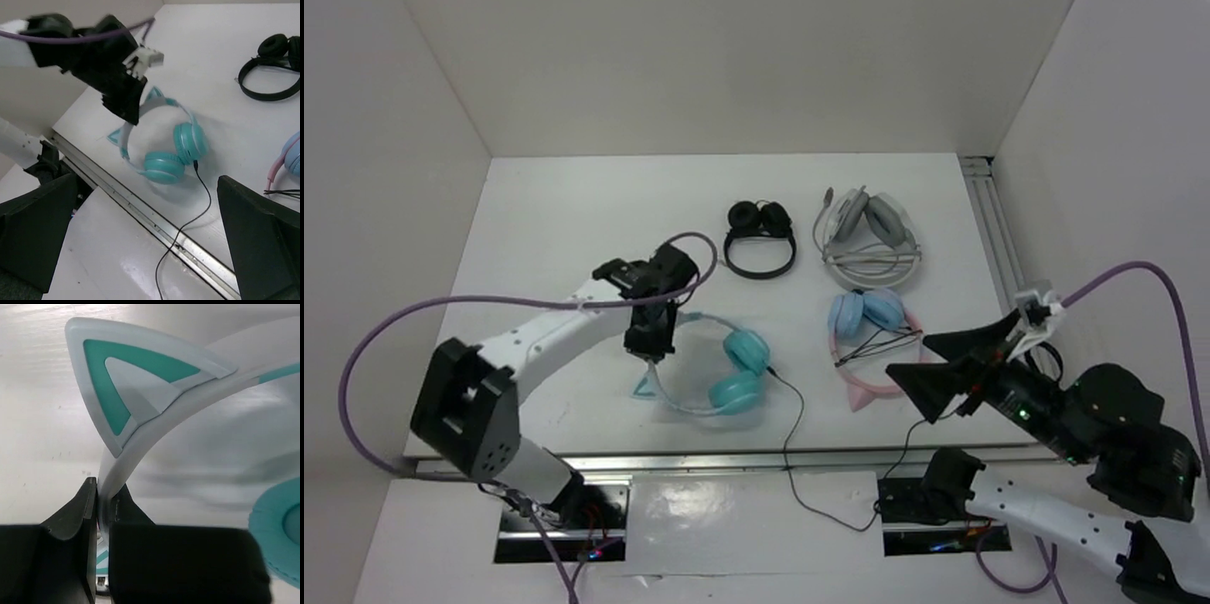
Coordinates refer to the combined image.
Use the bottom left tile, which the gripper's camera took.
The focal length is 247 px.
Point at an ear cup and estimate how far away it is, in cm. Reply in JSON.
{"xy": [292, 544], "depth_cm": 16.1}
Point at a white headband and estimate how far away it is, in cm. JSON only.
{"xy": [126, 461], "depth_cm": 10.0}
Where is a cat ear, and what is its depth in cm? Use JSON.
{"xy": [129, 379], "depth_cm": 8.3}
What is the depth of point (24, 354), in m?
0.187
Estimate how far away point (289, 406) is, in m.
0.187
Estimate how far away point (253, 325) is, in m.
0.160
